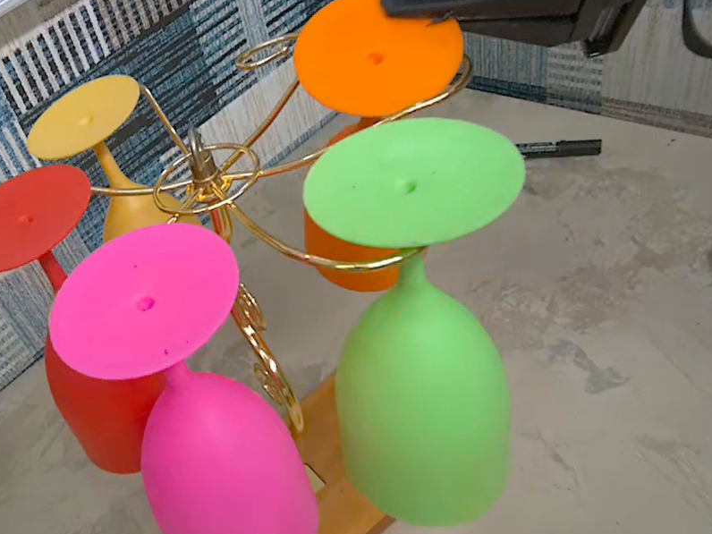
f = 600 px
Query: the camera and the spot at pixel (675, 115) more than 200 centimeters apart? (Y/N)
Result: N
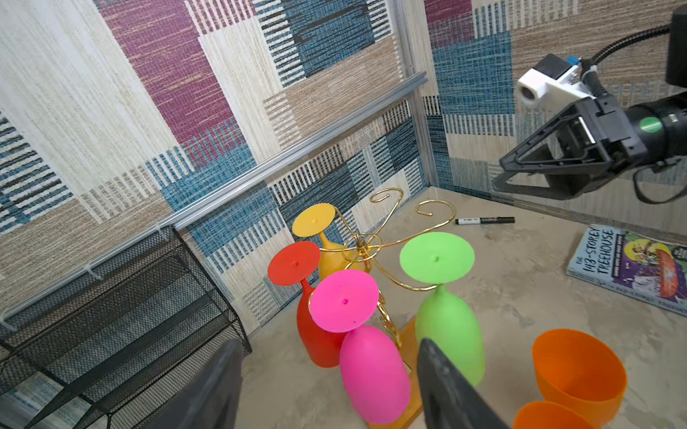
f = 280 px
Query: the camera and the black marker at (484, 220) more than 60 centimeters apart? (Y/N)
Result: Y
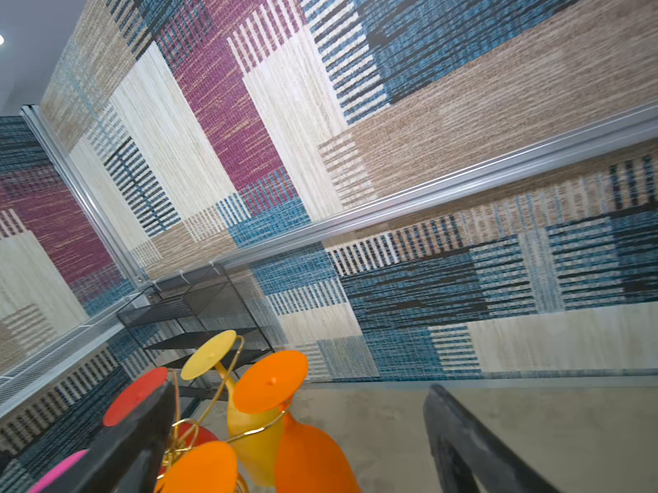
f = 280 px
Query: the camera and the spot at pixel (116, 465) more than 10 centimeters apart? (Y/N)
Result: N
